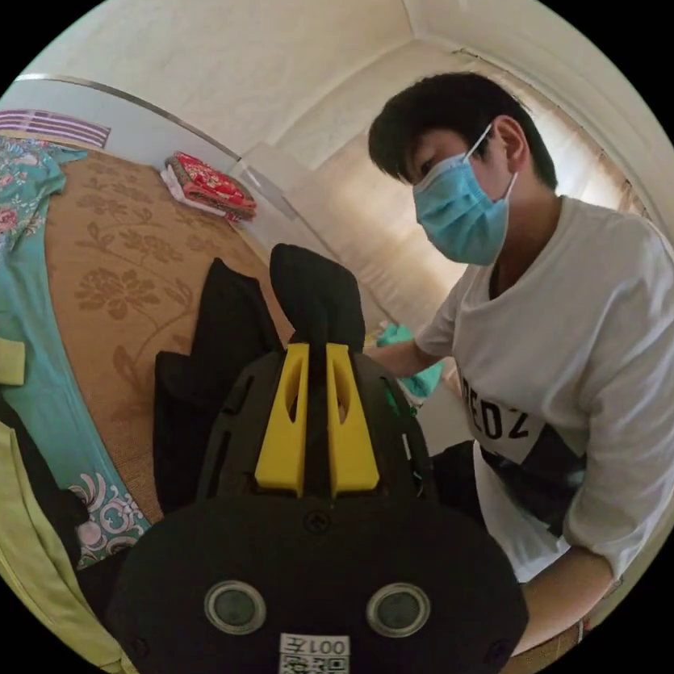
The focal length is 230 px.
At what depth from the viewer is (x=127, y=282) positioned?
362mm

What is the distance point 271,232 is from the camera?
1.184 metres

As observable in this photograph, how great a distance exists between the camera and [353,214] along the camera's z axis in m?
1.088

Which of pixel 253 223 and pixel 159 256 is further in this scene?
pixel 253 223

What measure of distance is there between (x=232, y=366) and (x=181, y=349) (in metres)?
0.112

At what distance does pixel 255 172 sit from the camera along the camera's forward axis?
1.201m

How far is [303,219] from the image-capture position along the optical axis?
3.754 ft

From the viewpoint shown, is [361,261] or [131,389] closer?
[131,389]

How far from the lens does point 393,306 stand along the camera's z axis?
1.071 metres

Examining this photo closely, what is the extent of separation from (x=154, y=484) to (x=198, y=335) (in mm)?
310

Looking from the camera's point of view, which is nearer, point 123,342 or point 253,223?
point 123,342

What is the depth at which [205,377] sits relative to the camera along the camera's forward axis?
0.369 metres

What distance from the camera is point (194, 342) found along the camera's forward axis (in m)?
0.406

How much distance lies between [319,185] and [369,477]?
54.57 inches

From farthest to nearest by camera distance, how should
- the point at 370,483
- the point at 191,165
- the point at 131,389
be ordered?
1. the point at 191,165
2. the point at 131,389
3. the point at 370,483

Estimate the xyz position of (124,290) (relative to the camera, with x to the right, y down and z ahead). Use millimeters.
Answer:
(-439, -103, 342)

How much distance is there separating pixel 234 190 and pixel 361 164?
70.4cm

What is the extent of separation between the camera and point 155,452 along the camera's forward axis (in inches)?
8.64

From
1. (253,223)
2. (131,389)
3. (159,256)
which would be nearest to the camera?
(131,389)

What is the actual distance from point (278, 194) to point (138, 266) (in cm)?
102.3

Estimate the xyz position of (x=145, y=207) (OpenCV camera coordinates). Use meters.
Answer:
(-0.703, -0.502, 0.584)

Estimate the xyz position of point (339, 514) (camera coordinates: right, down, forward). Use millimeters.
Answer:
(1, 45, 47)

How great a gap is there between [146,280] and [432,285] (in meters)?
1.097
